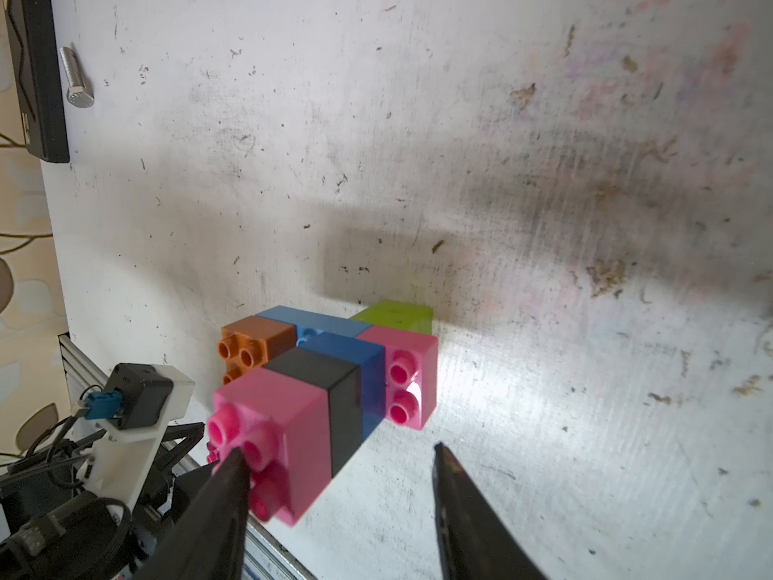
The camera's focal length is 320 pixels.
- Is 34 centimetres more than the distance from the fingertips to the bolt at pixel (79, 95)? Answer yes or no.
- No.
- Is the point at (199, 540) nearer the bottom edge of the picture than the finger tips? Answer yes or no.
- Yes.
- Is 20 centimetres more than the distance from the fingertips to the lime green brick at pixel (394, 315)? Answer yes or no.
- Yes.
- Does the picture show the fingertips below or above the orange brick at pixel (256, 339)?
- Below.
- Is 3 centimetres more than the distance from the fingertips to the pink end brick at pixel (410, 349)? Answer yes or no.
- No.
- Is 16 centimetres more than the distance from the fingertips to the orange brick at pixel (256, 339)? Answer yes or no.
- Yes.
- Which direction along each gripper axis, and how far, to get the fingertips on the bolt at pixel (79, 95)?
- Left 28.8 centimetres, then up 10.0 centimetres, then forward 33.0 centimetres.
